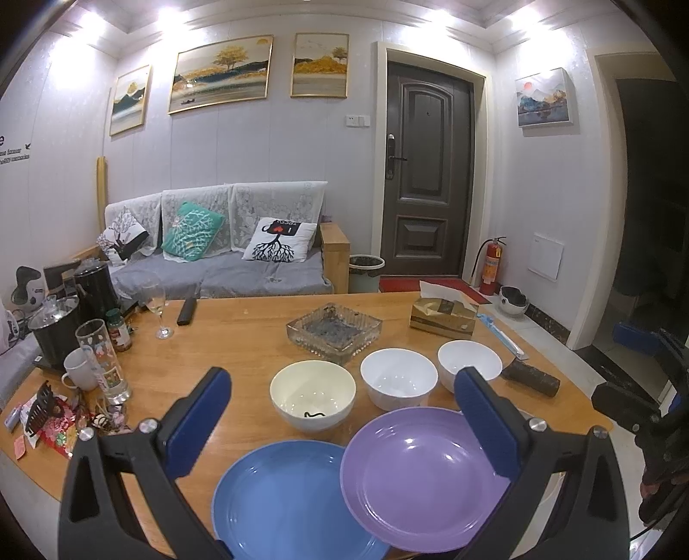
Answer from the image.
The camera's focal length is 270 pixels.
Question: Which is the more faraway one, the spot at pixel x=333, y=92 or the spot at pixel x=346, y=356?
A: the spot at pixel x=333, y=92
B: the spot at pixel x=346, y=356
Answer: A

Question: Which is the more faraway one, the spot at pixel x=383, y=281 or the spot at pixel x=218, y=169?
A: the spot at pixel x=218, y=169
B: the spot at pixel x=383, y=281
Answer: B

Question: Which is the more faraway one, the spot at pixel x=340, y=401 or the spot at pixel x=479, y=237?
A: the spot at pixel x=479, y=237
B: the spot at pixel x=340, y=401
Answer: A

Question: 400 cm — is the spot at pixel x=456, y=103 closer than that to the camera?
A: Yes
B: No
Answer: A

Question: Measure the spot at pixel x=218, y=169 to the spot at pixel x=456, y=103, straight line.
A: 212 cm
B: 312 cm
Answer: A

